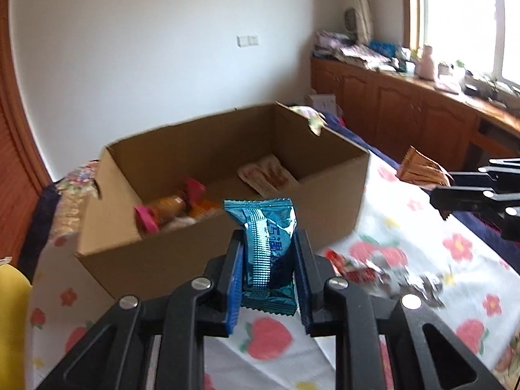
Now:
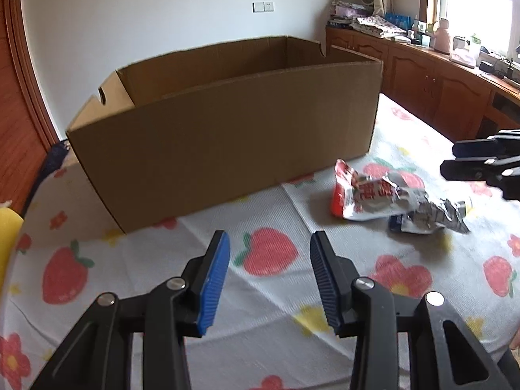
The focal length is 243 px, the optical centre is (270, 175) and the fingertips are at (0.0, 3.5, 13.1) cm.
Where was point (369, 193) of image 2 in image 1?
[354, 280]
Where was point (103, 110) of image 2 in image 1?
[102, 208]
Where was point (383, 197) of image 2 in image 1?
[367, 283]
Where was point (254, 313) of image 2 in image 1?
[259, 389]
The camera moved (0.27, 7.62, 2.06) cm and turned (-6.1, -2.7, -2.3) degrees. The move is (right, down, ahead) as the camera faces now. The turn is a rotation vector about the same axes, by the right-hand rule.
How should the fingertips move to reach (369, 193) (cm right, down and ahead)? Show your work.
Match in image 1: (354, 280)
Lens distortion: too large to triangulate
Estimated depth ~ 22.8 cm
Right of the camera ~ 9.9 cm
Down from the camera ~ 1.8 cm
From the fingertips = (right, down, depth) - fingertips = (9.9, 1.8, 22.8) - (0.0, 3.5, 13.1) = (9.9, -1.7, 9.7) cm
Between the fingers? no
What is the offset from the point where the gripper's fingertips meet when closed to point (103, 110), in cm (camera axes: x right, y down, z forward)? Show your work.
Match in image 1: (102, 208)
Lens distortion: too large to triangulate
Estimated depth ~ 21.6 cm
Right of the camera ~ -18.5 cm
Down from the camera ~ -7.2 cm
From the fingertips = (right, down, depth) - fingertips = (-18.5, -7.2, 21.6) - (0.0, 3.5, 13.1) = (-18.5, -10.7, 8.5) cm
Between the fingers? no
